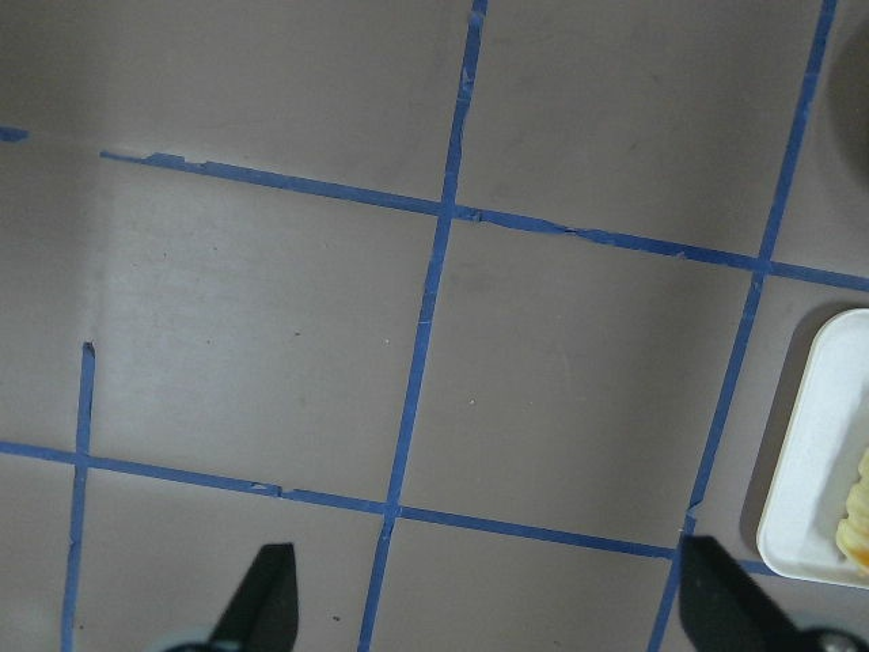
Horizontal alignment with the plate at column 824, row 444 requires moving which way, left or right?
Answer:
Right.
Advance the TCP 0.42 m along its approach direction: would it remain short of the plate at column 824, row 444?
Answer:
No.
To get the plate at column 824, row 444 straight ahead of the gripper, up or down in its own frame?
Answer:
Down.
